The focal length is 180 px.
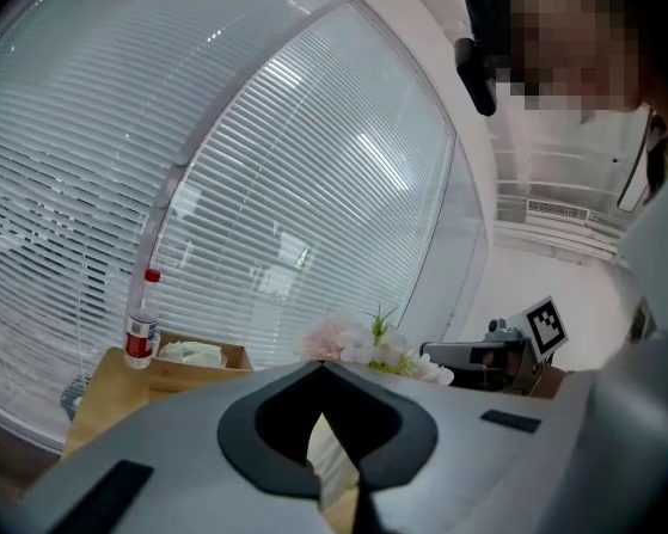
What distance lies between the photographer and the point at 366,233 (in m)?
0.669

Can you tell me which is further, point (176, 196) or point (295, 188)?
point (295, 188)

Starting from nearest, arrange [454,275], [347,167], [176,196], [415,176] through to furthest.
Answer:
1. [176,196]
2. [347,167]
3. [415,176]
4. [454,275]

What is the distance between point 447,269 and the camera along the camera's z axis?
122.6 centimetres

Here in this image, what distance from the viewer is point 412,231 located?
0.852 metres

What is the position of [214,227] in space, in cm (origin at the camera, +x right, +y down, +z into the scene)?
(-28.2, -9.7, 37.4)

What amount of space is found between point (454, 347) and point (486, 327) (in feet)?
8.385

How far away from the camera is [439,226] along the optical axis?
1.024m

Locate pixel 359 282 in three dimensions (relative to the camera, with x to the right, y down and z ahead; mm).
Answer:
(97, 59, 689)

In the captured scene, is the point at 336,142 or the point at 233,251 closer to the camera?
the point at 233,251

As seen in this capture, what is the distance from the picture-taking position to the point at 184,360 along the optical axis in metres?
0.279

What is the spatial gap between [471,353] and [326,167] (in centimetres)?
57.1

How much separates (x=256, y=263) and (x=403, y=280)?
70.1 centimetres

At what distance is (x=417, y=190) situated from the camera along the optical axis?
829mm

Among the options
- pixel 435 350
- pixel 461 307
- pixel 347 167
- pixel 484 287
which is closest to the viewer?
pixel 435 350

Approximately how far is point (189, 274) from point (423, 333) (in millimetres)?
1398

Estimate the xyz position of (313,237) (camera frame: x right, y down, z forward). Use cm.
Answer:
(-6.1, -9.1, 54.2)

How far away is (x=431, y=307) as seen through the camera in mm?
1187

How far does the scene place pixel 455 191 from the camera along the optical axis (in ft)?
3.683

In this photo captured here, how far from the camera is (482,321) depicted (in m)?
1.934

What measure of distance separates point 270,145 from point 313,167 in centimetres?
14.0

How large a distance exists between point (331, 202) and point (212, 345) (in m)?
0.524
